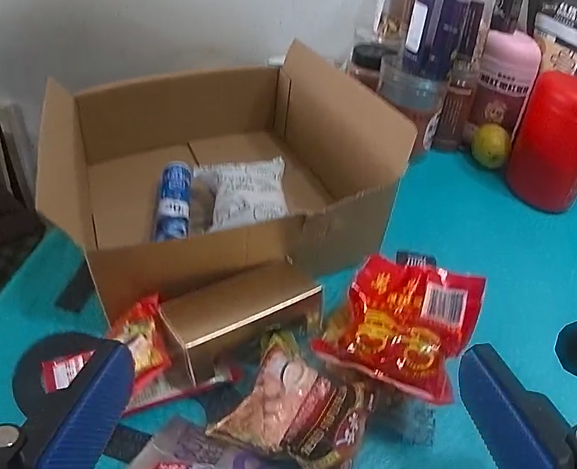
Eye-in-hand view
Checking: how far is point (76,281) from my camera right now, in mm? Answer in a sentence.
The z-distance from the camera to point (76,281) is 328 mm.

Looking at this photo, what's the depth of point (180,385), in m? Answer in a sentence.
Point (180,385) has a depth from the camera of 0.264 m.

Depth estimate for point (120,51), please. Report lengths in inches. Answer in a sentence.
The camera sees point (120,51) at a depth of 26.1 in.

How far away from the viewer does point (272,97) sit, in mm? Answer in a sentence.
Point (272,97) appears at a camera distance of 496 mm.

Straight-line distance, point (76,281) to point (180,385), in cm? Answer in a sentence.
Measured in 3D, the distance from point (76,281) to point (180,385) is 13.6 cm.

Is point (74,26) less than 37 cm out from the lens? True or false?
False

